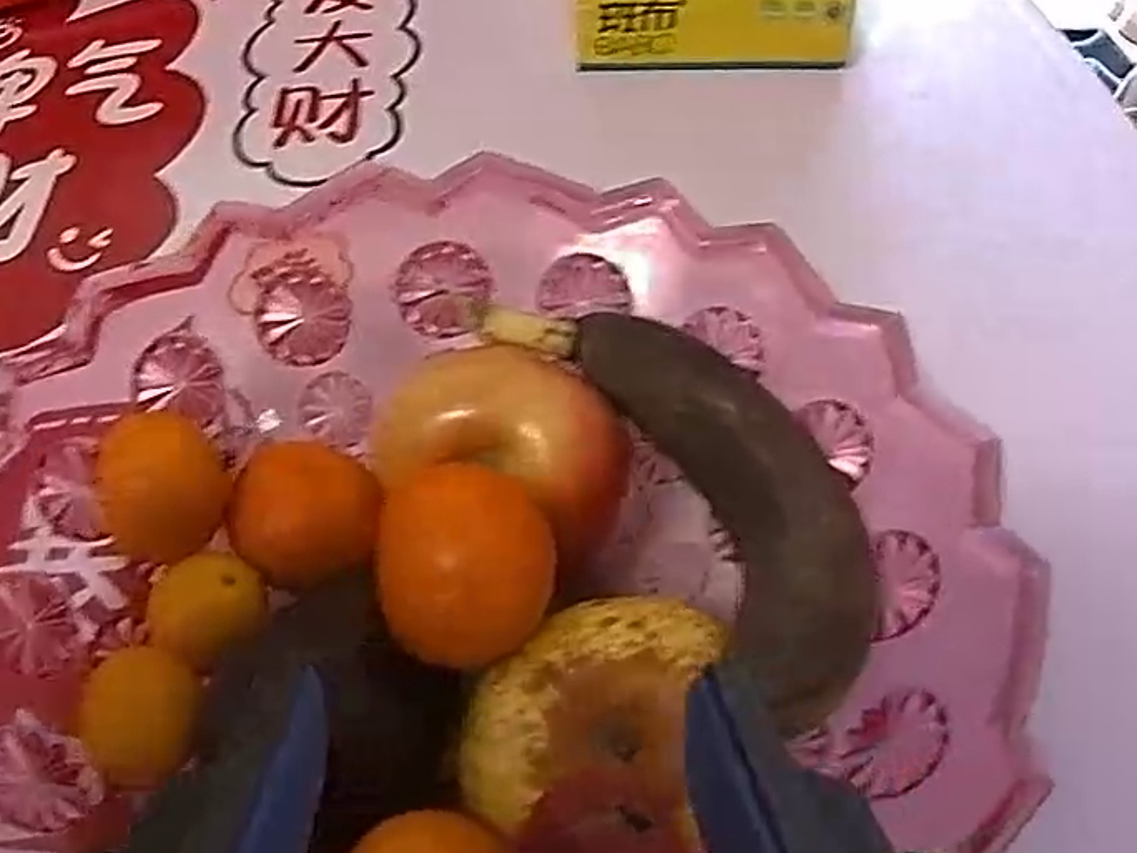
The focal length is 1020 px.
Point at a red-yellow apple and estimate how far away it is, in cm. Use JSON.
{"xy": [499, 423], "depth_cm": 24.4}
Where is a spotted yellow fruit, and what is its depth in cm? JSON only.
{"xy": [582, 690], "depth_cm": 20.4}
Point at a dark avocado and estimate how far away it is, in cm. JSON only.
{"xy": [376, 707], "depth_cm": 21.5}
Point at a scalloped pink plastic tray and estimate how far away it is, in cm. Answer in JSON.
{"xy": [928, 745], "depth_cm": 20.5}
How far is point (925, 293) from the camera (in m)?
0.357
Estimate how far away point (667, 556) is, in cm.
28.1
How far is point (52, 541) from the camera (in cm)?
24.9
